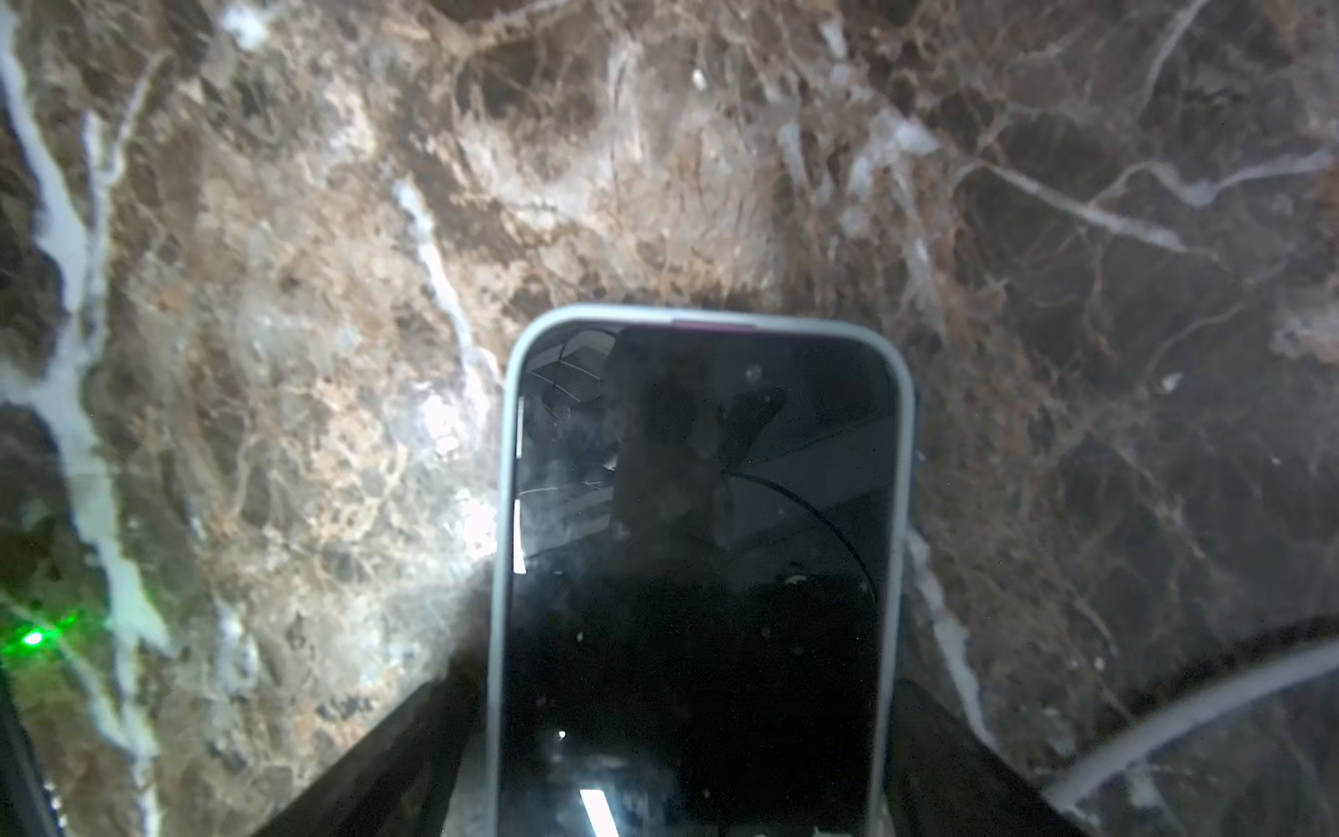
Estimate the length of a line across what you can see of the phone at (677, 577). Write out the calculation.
Real span ~ 8.1 cm
Edge pixels: (496, 567), (899, 591)
Apparent span = sqrt((899 - 496)**2 + (591 - 567)**2) = 404 px
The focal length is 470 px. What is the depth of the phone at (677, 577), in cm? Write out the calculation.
Depth = focal length * real span / apparent span = 470 * 8.1 / 404 = 9.4 cm
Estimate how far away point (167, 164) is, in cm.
9.3
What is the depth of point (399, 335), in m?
0.095
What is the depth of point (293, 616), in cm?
9.7
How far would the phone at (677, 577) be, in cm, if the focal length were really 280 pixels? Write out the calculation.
Depth = focal length * real span / apparent span = 280 * 8.1 / 404 = 5.6 cm
